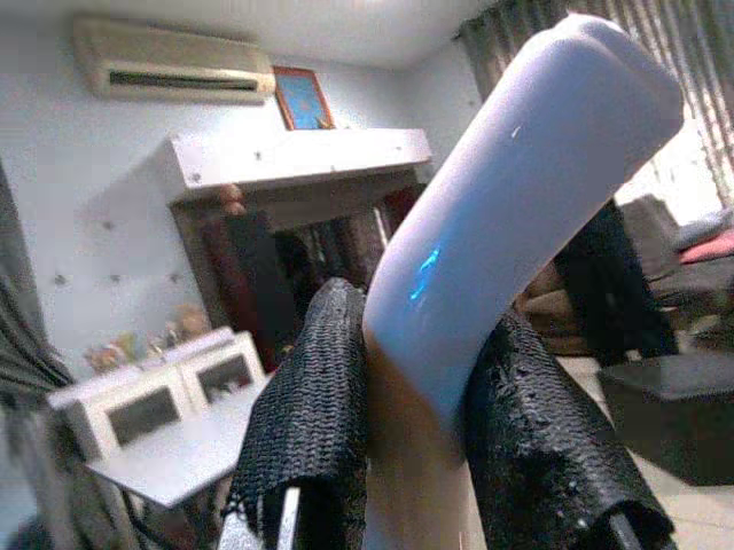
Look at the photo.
1. what's the real distance the spot at pixel <406, 279> to the spot at pixel <624, 83>
Report lengths in mm. Tell me briefly.
Straight line: 41 millimetres.
2. Are the camera and the spot at pixel <293, 359> more than 29 millimetres apart? (yes/no)
Yes
3. How far does the spot at pixel <293, 359> sit from the spot at pixel <563, 79> (mm)? Tell me briefly.
~56 millimetres
4. Camera distance of the spot at pixel <544, 41> (mm)? Tell me briefly.
Approximately 67 millimetres.
5. Depth of the spot at pixel <563, 79> from the viewer (mm)? Tell me briefly.
Roughly 65 millimetres from the viewpoint.
6. Quick check: how far is the spot at pixel <544, 41> from the spot at pixel <494, 205> (mm)? Answer in a sentence.
That's roughly 25 millimetres.
